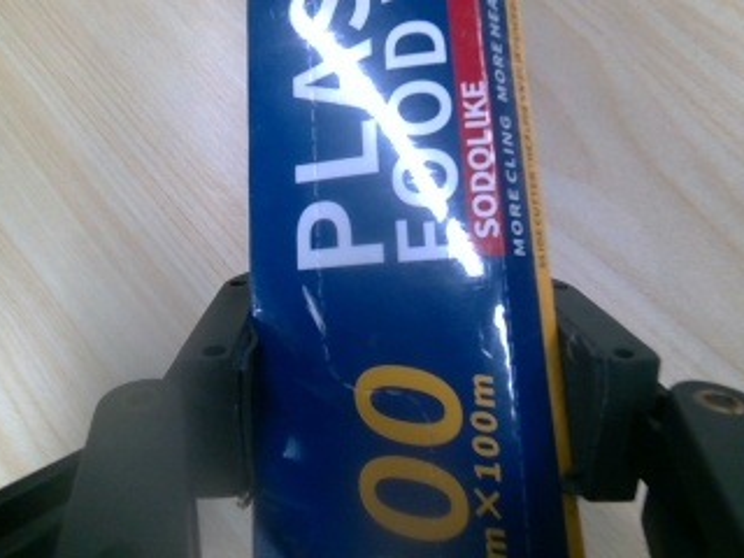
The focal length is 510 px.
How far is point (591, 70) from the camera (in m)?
0.135
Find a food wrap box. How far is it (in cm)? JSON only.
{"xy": [408, 421], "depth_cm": 7.3}
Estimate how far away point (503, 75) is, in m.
0.080
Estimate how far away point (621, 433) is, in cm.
6.9
